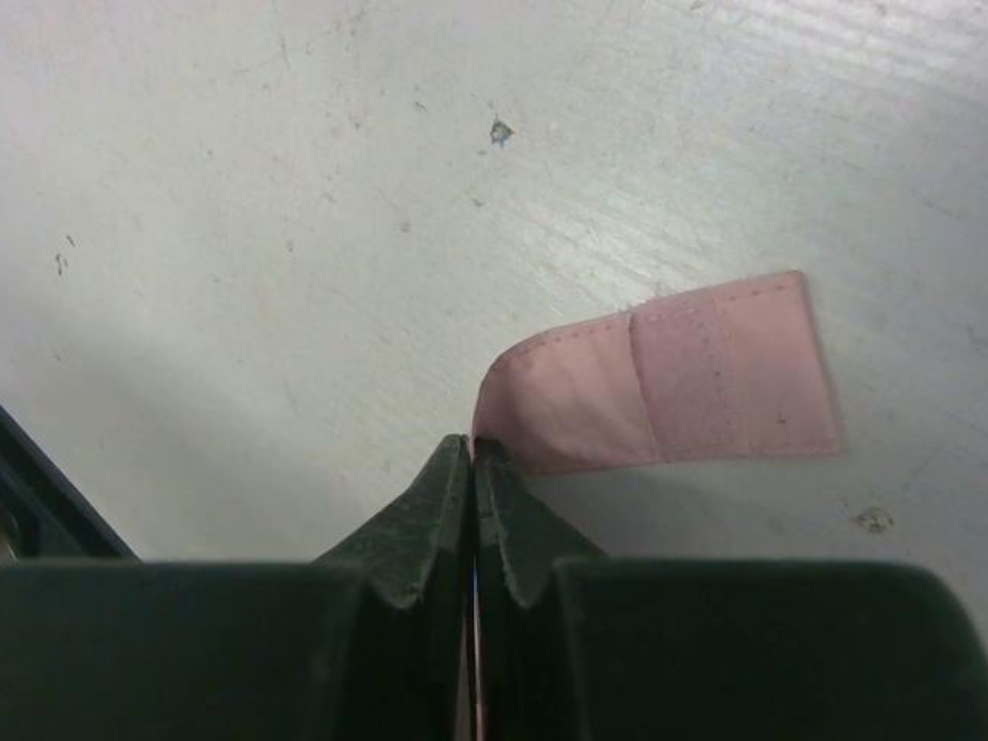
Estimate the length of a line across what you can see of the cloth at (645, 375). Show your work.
True span ≈ 3.0 cm
Edge pixels: (634, 308), (660, 462)
Span in the image = √((660 − 634)² + (462 − 308)²) = 156 px
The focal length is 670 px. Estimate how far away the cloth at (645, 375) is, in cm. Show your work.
Depth = focal length × true span ÷ span in the image = 670 × 3.0 ÷ 156 = 12.9 cm
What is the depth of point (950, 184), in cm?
9.1
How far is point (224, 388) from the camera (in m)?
0.207
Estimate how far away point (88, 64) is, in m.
0.202
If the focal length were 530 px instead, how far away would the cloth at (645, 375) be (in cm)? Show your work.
Depth = focal length × true span ÷ span in the image = 530 × 3.0 ÷ 156 = 10.2 cm
